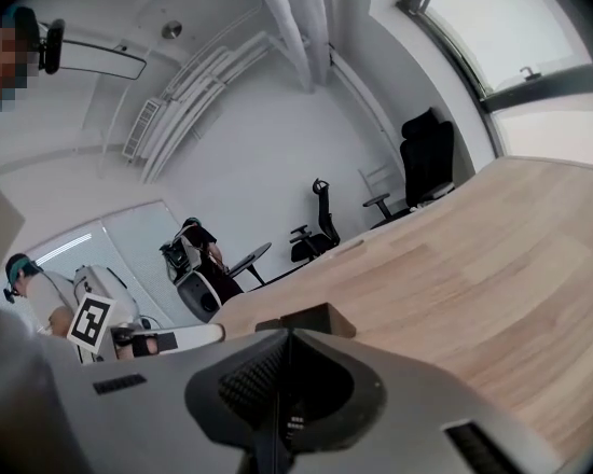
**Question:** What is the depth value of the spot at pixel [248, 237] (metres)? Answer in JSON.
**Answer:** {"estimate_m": 2.32}

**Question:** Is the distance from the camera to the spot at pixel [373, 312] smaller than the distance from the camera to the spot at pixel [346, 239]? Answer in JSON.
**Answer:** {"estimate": true}

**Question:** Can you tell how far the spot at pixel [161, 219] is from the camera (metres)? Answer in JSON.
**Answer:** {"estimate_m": 2.07}

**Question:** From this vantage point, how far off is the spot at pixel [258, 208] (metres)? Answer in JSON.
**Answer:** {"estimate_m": 2.20}

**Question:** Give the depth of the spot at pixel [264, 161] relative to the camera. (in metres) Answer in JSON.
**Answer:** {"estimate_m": 2.02}

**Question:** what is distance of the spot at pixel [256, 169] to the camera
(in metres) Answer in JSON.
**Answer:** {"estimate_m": 2.07}

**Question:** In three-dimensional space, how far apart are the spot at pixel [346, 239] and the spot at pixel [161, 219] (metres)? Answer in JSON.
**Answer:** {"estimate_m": 2.75}

